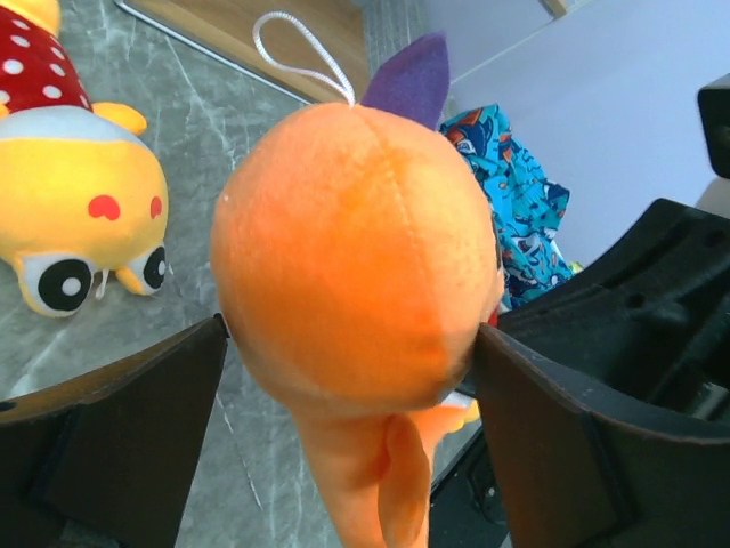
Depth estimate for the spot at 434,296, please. 4.7 in
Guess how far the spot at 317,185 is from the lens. 4.6 in
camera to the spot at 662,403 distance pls 6.4 in
